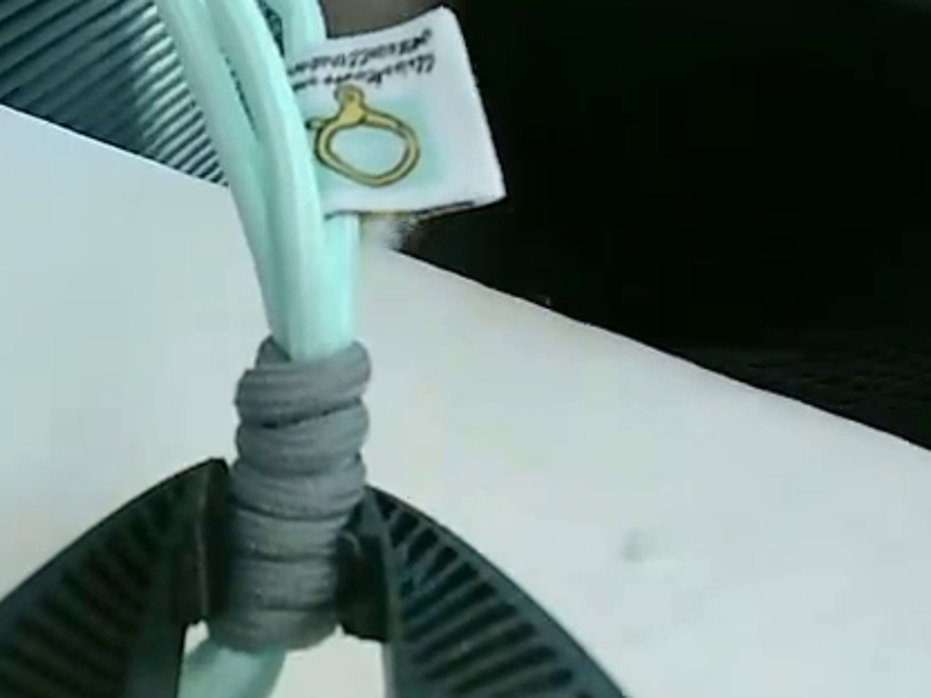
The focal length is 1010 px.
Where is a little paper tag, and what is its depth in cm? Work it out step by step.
Position in the image: (392, 108)
Endpoints: (369, 35), (419, 212)
Apparent size = sqrt((419 - 369)^2 + (212 - 35)^2) = 184 px
Physical size ≈ 2.5 cm
Distance from the camera = focal length * physical size / apparent size = 1010 * 2.5 / 184 = 13.7 cm
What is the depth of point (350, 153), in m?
0.129
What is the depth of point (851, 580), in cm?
36.7
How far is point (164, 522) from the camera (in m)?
0.123
